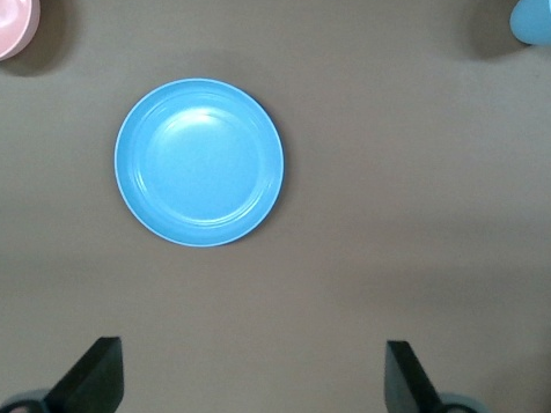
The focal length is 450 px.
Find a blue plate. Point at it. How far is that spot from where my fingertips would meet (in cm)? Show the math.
Where the fingertips would meet: at (258, 351), depth ≈ 16.4 cm
Blue plate: at (198, 148), depth ≈ 53.7 cm
Forward = object depth - fingertip depth = 53.7 - 16.4 = 37.3 cm
Right of the fingertips ≈ -9.6 cm
Down from the fingertips ≈ -10.7 cm
Distance = sqrt(forward^2 + right^2 + down^2) = sqrt(37.3^2 + (-9.6)^2 + (-10.7)^2) = 40.0 cm
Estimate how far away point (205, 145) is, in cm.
53.7
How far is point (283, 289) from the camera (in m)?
0.567
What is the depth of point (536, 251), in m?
0.559
